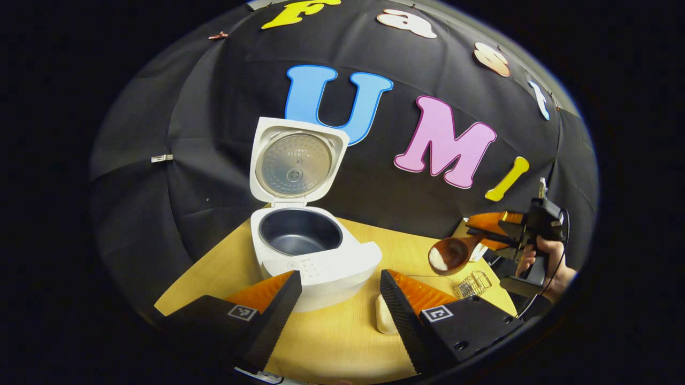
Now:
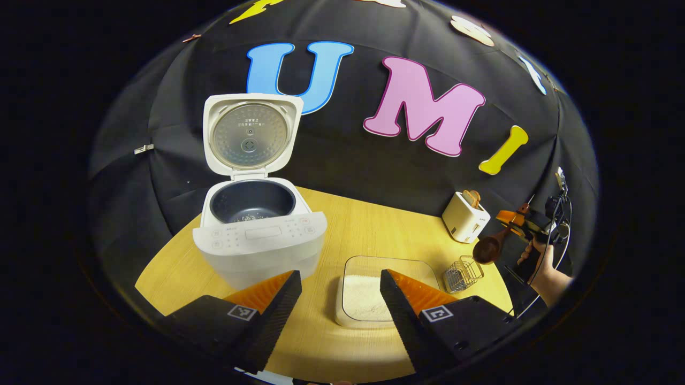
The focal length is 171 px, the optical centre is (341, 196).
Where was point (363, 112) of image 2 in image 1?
[394, 147]
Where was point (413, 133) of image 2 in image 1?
[434, 170]
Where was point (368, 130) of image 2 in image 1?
[398, 166]
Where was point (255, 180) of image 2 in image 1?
[298, 209]
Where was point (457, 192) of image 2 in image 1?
[464, 218]
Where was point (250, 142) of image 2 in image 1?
[296, 172]
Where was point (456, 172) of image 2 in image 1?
[465, 201]
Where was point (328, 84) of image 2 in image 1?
[367, 119]
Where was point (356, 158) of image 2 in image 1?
[383, 189]
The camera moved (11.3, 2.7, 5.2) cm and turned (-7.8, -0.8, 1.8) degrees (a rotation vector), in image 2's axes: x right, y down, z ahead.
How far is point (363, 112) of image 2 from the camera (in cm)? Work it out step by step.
In image 1: (394, 147)
Lens distortion: too large to triangulate
Depth ≈ 43.9 cm
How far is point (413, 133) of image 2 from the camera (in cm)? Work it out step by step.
In image 1: (434, 170)
Lens distortion: too large to triangulate
Depth ≈ 46.5 cm
